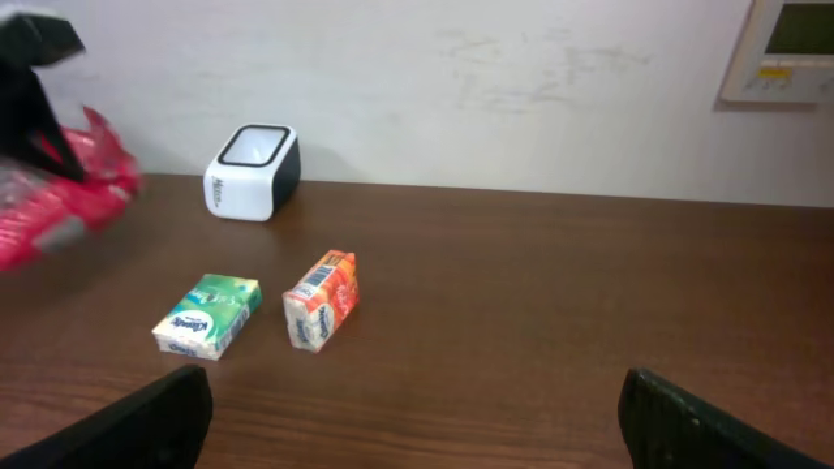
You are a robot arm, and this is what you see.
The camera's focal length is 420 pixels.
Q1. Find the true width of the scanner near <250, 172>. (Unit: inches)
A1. Around 4.7 in

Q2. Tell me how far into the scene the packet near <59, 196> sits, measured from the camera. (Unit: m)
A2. Around 0.298 m

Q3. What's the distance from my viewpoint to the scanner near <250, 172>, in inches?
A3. Around 19.8 in

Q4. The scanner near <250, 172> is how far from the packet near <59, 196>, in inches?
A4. Around 8.6 in

